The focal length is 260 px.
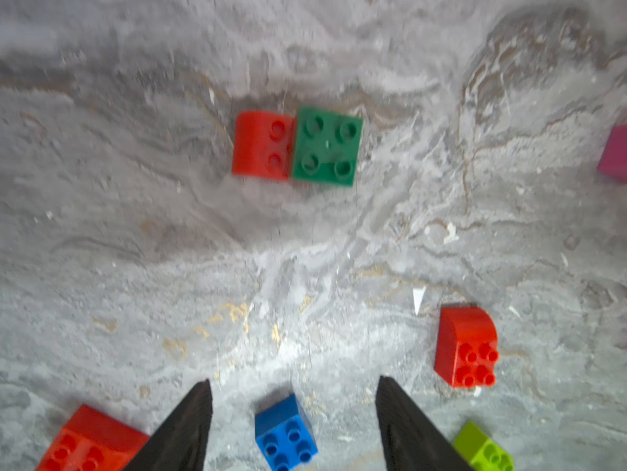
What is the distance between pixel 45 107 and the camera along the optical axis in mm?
130

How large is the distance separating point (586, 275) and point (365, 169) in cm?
20.1

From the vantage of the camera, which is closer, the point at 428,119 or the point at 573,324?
the point at 428,119

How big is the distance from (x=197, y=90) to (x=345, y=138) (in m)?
0.088

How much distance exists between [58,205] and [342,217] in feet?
0.539

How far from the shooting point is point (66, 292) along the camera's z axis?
14.2cm

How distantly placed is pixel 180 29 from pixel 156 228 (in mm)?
104

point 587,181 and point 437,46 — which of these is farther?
point 587,181

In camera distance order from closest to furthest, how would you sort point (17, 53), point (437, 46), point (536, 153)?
1. point (17, 53)
2. point (437, 46)
3. point (536, 153)

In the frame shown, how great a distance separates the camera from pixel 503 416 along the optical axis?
224 millimetres

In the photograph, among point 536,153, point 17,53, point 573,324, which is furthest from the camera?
point 573,324

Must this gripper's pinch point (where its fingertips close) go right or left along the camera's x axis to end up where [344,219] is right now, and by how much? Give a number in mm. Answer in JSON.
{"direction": "right", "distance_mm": 26}

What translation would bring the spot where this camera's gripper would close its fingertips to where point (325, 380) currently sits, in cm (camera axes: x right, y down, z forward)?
(1.5, 4.3, 9.1)

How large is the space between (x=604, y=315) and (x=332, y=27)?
11.67 inches

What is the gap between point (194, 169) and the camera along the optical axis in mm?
150

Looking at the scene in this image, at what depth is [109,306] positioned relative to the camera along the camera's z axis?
0.485 ft

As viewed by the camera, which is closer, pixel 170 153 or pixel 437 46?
pixel 170 153

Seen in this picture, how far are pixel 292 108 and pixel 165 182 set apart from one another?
0.279 feet

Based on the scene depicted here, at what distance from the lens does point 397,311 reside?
0.627 ft

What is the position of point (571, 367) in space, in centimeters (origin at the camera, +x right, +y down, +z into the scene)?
(21.3, 10.3, 23.4)

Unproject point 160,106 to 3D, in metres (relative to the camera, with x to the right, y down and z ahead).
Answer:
(-0.086, -0.068, 0.143)

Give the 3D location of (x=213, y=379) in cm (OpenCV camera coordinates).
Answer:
(-6.6, 8.8, 16.7)

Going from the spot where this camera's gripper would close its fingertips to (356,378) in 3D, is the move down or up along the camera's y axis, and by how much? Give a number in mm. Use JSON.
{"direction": "down", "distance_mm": 43}

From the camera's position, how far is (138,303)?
151 mm

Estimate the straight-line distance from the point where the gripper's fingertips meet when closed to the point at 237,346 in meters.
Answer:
0.087

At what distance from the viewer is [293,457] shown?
0.166 m

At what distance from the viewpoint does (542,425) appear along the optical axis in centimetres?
23.5
